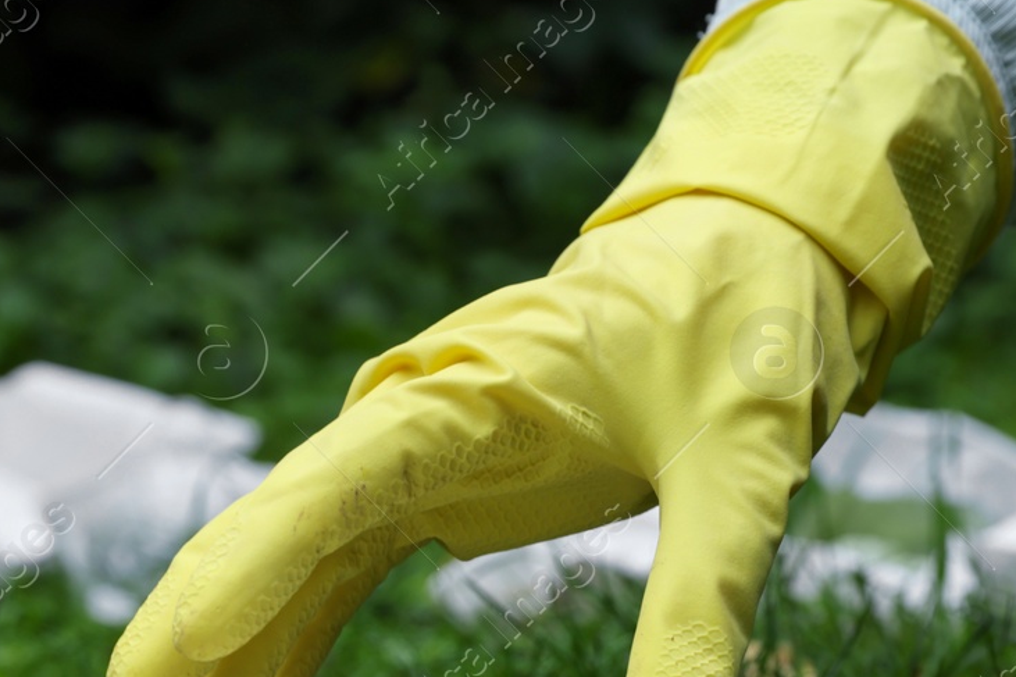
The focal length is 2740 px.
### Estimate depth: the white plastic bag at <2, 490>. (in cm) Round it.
100 cm

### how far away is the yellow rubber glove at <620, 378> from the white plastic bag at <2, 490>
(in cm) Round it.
40 cm

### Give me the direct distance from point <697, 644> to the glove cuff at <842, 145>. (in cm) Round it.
13 cm

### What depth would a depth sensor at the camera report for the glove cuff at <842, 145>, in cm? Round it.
67 cm

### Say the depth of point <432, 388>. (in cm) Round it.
65 cm

